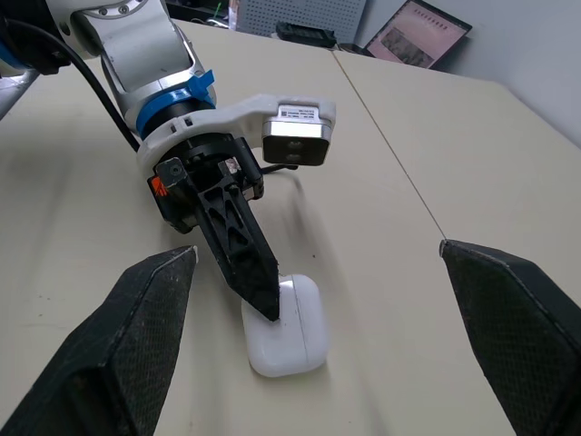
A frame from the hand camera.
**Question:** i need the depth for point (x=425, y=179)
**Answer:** 40.0 cm.

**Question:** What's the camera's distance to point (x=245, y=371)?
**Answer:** 20.0 cm.

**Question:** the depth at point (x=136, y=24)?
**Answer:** 20.2 cm.

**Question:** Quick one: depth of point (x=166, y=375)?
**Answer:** 7.8 cm.

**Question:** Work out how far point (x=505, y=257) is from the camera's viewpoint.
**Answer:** 7.9 cm.

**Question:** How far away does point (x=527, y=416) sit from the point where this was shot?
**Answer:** 6.7 cm.

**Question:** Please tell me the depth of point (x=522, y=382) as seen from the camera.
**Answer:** 6.8 cm.

